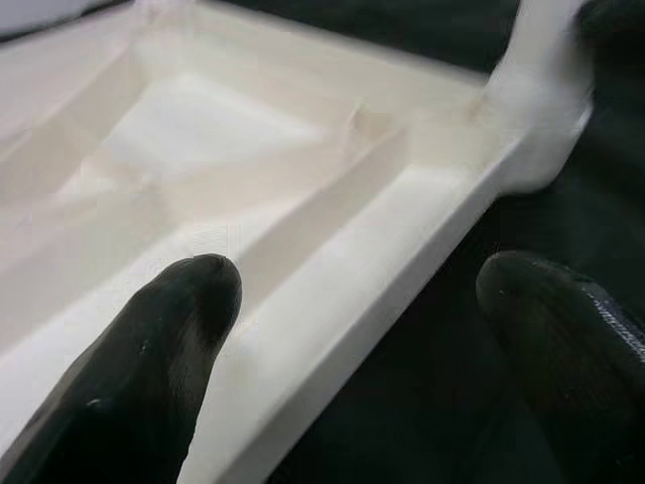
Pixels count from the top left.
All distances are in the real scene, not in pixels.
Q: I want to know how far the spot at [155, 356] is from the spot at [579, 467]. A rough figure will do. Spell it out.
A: Seventy-one millimetres.
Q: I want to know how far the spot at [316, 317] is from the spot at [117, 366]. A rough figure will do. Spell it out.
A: One hundred eleven millimetres.
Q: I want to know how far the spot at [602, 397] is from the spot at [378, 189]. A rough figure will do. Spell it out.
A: One hundred fifty-six millimetres.
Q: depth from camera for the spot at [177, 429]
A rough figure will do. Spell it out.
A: Sixty-eight millimetres.
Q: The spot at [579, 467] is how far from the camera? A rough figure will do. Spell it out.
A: Sixty-seven millimetres.
